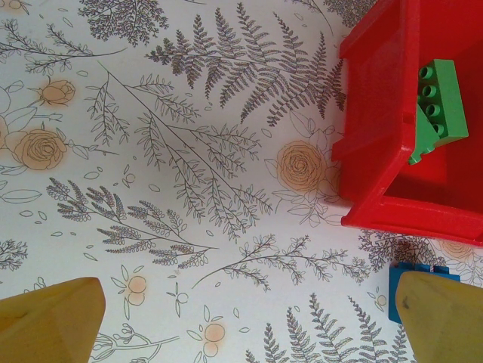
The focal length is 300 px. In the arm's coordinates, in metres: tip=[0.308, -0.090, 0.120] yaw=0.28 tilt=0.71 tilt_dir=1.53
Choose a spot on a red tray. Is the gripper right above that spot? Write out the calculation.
Red tray: pixel (415, 41)
Going straight down, the gripper lands at: (206, 268)
Gap right in the image ≈ 0.105 m
Gap up in the image ≈ 0.126 m
Image right, in the arm's axes = (cos(yaw), sin(yaw)) = (cos(0.28), sin(0.28)) = (0.961, 0.276)
Image up, in the arm's axes = (-sin(yaw), cos(yaw)) = (-0.276, 0.961)
Move = gap right · image right + gap up · image up = 0.105 · (0.961, 0.276) + 0.126 · (-0.276, 0.961) = (0.066, 0.150) m
Goal = tip + move = (0.308, -0.090) + (0.066, 0.150) = (0.374, 0.060) m
Distance to move = √(0.066² + 0.150²) = 0.164 m
Lined up (within 0.02 m)? 0.164 ≥ 0.02, so no
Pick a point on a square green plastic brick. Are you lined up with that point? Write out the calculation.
Square green plastic brick: pixel (440, 97)
Going straight down, the gripper lands at: (206, 268)
Gap right in the image ≈ 0.172 m
Gap up in the image ≈ 0.123 m
Image right, in the arm's axes = (cos(yaw), sin(yaw)) = (cos(0.28), sin(0.28)) = (0.961, 0.276)
Image up, in the arm's axes = (-sin(yaw), cos(yaw)) = (-0.276, 0.961)
Move = gap right · image right + gap up · image up = 0.172 · (0.961, 0.276) + 0.123 · (-0.276, 0.961) = (0.131, 0.166) m
Goal = tip + move = (0.308, -0.090) + (0.131, 0.166) = (0.439, 0.076) m
Distance to move = √(0.131² + 0.166²) = 0.211 m
Lined up (within 0.02 m)? 0.211 ≥ 0.02, so no
